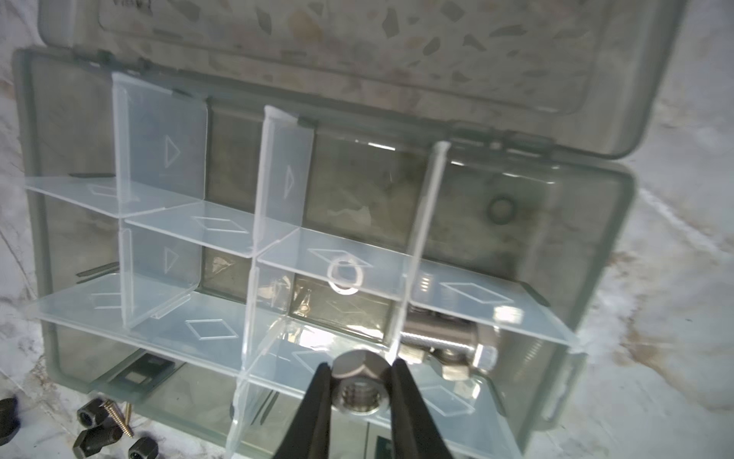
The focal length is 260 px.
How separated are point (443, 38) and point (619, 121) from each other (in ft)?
0.330

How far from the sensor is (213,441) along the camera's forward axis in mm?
161

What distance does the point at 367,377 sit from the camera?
86mm

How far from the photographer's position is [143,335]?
14.7cm

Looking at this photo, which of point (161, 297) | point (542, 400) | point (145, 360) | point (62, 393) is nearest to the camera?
point (542, 400)

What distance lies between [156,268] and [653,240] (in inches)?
11.28

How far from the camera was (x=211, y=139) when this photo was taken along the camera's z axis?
0.561ft

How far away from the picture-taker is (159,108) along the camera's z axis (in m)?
0.135

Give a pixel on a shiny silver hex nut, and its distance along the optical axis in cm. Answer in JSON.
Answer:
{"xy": [359, 391], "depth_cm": 9.1}

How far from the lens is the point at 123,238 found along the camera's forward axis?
132mm

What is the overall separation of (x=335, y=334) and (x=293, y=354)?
34mm

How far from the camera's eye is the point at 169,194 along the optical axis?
152mm

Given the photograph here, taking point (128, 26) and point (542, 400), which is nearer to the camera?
point (542, 400)

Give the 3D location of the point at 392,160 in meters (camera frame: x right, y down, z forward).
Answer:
(0.018, -0.038, 0.156)

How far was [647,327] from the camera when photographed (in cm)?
15.2

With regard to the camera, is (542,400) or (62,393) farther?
(62,393)

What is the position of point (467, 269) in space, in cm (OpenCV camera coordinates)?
(6.6, 2.4, 16.1)

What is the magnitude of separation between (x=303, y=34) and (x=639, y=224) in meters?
0.215
